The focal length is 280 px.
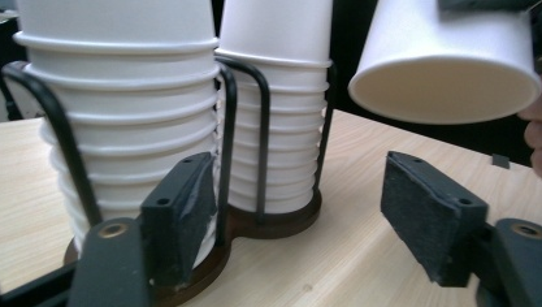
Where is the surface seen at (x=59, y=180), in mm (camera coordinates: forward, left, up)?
(142, 107, -14)

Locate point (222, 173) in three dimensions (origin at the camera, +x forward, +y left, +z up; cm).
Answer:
(17.5, 3.0, -1.2)

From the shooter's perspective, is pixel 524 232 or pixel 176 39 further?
pixel 176 39

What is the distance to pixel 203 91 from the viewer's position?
139 mm

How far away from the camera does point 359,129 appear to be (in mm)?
470

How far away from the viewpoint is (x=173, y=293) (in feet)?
0.530

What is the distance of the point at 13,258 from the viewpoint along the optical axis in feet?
0.609

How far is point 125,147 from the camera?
12.2cm

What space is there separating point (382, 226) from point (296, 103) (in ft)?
0.452

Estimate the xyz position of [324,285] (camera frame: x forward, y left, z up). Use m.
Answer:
(0.186, -0.035, -0.088)

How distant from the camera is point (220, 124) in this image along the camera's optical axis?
18.5 centimetres

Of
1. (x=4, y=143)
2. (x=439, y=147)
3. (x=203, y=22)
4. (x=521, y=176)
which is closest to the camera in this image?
(x=203, y=22)

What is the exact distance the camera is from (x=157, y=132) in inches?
4.95

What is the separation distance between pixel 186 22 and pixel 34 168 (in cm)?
27.4

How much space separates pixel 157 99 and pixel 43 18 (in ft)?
0.156

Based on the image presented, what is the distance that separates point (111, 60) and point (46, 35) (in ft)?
0.081

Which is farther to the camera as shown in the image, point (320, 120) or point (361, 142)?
point (361, 142)

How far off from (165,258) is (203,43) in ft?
0.318

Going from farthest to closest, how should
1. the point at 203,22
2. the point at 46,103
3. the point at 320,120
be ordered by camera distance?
1. the point at 320,120
2. the point at 203,22
3. the point at 46,103

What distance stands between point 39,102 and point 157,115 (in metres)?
0.042

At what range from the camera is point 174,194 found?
74 mm

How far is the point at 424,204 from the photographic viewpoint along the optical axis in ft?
0.261

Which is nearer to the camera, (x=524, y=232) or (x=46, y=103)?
(x=524, y=232)
